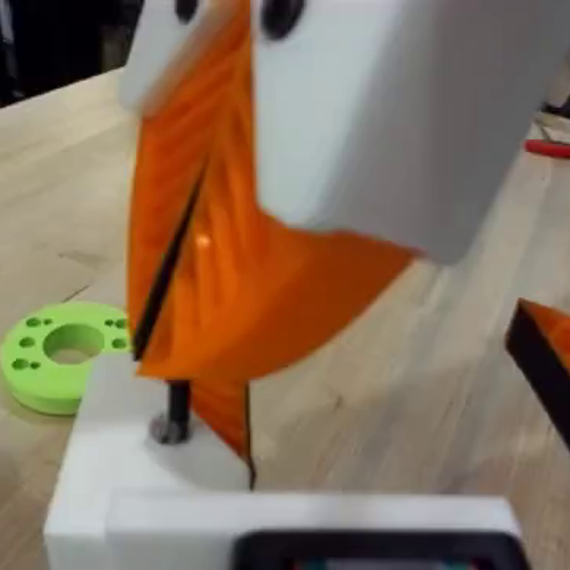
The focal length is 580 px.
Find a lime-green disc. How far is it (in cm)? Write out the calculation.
Pixel: (72, 331)
Edges: (17, 400), (102, 304)
Size in pixels = sqrt((102 - 17)**2 + (400 - 304)**2) = 128 px
Real size ~ 8.7 cm
Depth = focal length * real size / size in pixels = 580 * 8.7 / 128 = 39.4 cm
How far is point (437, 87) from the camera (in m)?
0.08
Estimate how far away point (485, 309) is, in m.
0.47
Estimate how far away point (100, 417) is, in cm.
12.8
